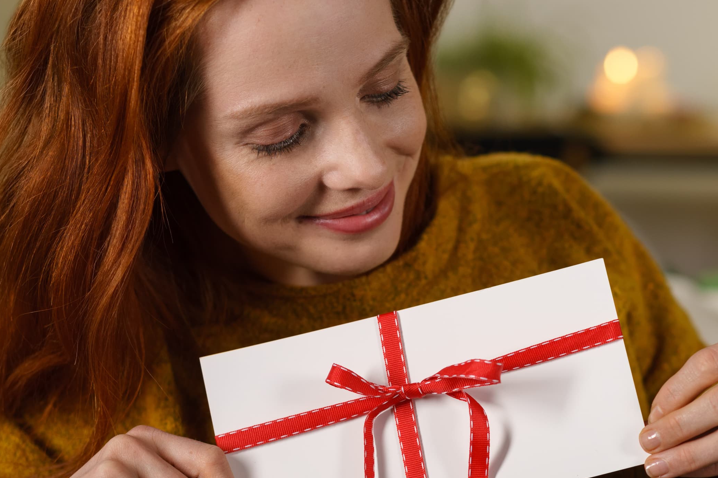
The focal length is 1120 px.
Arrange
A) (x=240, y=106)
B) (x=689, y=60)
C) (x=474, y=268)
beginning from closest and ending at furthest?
(x=240, y=106), (x=474, y=268), (x=689, y=60)

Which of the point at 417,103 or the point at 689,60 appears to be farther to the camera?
the point at 689,60

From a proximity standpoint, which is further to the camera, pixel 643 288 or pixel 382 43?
pixel 643 288

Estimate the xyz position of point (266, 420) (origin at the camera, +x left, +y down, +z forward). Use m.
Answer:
(0.06, 0.13, 0.80)

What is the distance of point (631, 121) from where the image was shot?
3944mm

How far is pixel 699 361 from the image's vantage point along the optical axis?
2.47 feet

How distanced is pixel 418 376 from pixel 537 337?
0.29 feet

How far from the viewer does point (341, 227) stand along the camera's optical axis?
2.87 feet

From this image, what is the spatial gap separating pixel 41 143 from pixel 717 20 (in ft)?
13.6

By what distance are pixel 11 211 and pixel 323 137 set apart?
266 mm

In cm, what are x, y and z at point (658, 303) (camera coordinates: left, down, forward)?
(-27, 6, 99)

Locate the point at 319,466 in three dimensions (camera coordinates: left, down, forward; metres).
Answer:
(0.03, 0.16, 0.80)

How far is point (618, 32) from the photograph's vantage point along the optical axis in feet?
15.3

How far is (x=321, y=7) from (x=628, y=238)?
0.40m

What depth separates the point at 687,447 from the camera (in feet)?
2.45

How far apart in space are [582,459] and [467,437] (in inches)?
3.2

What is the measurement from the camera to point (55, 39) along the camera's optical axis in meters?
0.87

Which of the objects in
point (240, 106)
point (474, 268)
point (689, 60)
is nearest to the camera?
point (240, 106)

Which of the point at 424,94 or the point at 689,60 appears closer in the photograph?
the point at 424,94

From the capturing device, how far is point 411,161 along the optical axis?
91cm

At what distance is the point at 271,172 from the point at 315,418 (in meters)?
0.19

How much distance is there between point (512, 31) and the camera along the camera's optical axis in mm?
4407

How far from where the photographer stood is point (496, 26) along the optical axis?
4588mm
